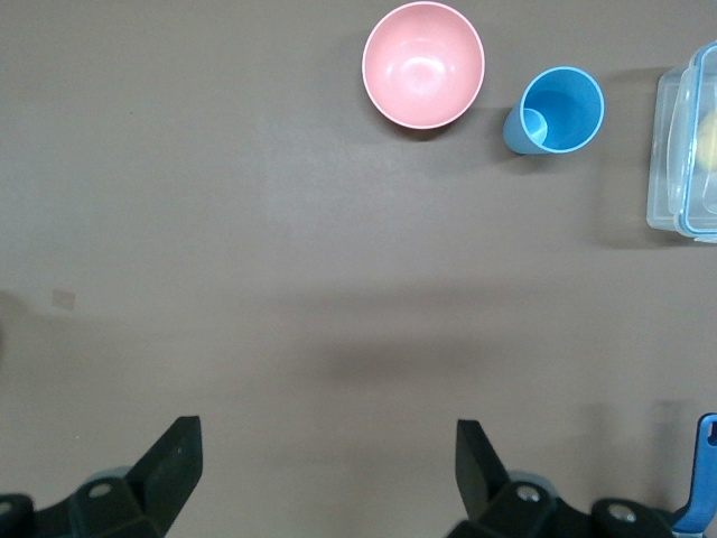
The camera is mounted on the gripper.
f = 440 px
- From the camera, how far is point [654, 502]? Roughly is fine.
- Around 58 centimetres.
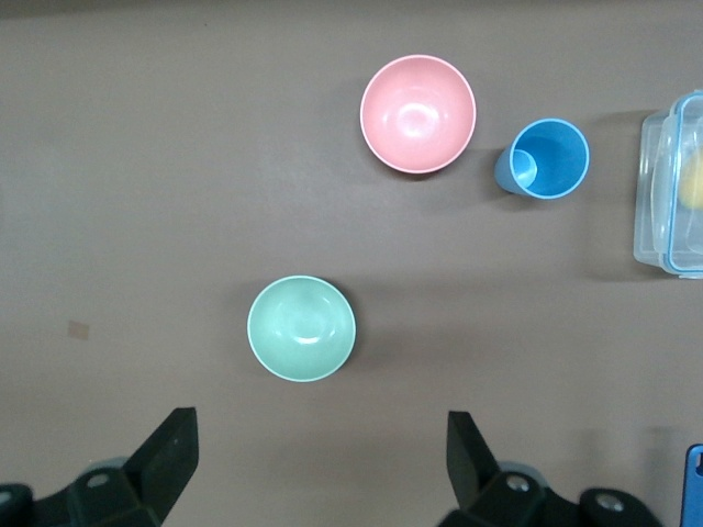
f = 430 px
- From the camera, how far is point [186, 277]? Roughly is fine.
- Around 58 centimetres.
